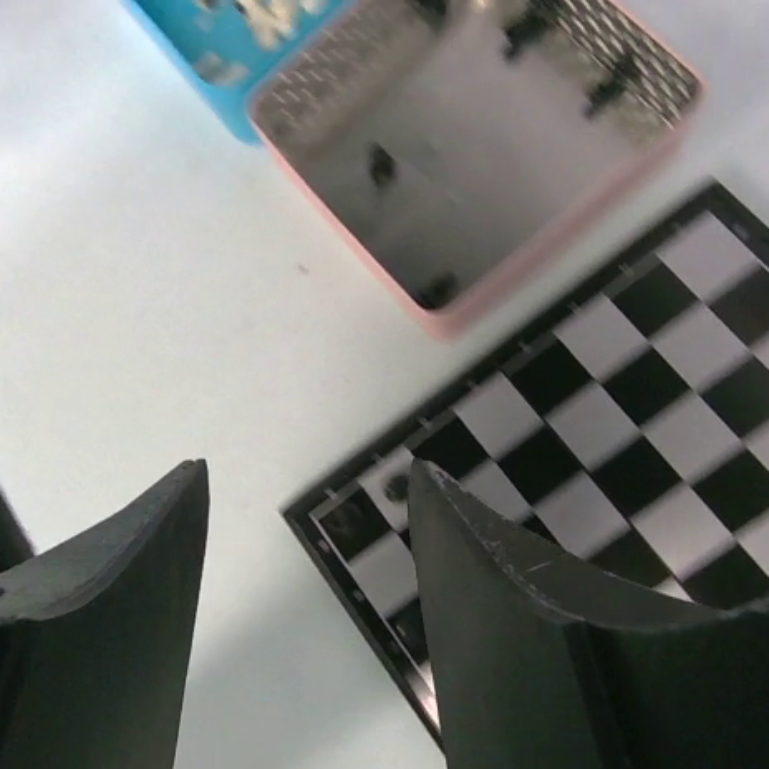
| the blue tray at (211, 42) offset left or right of the fingertips (cm; count right as positive) | -6.6 |
| fingertips → the chessboard at (648, 426) (cm) | 23.4 |
| TCP advance needed to reach the blue tray at (211, 42) (cm) | 37.4 |
